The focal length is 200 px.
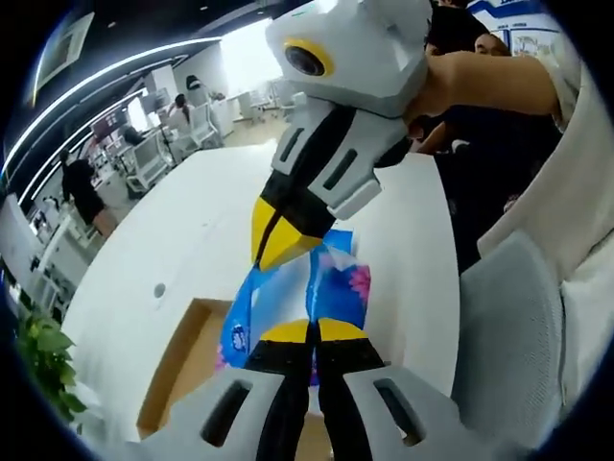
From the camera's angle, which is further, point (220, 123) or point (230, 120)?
point (230, 120)

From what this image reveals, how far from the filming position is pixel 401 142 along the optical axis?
9.8cm

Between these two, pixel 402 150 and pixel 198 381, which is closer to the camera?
pixel 402 150

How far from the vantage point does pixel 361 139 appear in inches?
3.97

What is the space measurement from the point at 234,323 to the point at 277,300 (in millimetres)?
37

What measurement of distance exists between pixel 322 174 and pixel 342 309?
9.1cm

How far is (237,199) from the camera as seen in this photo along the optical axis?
0.55 metres

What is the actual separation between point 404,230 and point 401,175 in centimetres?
22.4

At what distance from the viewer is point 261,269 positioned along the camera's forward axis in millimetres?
140

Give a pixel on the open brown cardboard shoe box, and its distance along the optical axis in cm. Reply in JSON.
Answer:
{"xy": [187, 360], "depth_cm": 23.4}

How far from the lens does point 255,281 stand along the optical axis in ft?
0.45

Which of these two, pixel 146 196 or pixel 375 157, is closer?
pixel 375 157

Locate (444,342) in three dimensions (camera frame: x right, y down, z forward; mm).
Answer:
(203, 177, 230)

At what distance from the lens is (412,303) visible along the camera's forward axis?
28.8 centimetres

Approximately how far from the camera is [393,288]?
314 mm

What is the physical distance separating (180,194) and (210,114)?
269.0 centimetres

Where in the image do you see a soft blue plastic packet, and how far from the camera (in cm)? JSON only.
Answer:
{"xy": [341, 286], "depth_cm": 13.9}

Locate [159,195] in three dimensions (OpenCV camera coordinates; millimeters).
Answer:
(-665, -144, 678)

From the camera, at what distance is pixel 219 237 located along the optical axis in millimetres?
452
